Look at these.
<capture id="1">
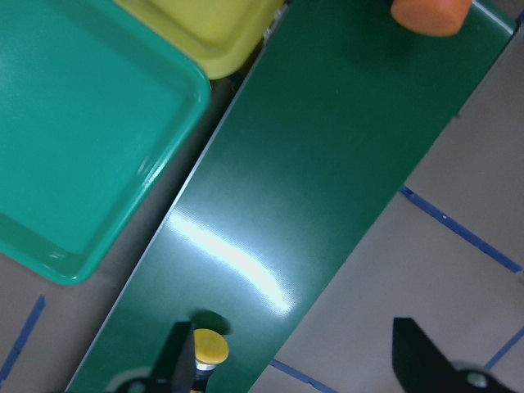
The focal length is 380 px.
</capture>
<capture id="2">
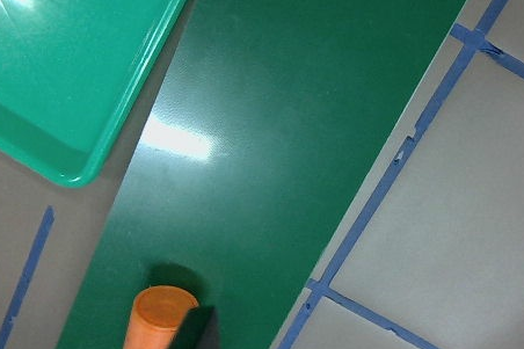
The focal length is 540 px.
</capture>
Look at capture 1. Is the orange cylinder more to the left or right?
right
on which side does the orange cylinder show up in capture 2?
left
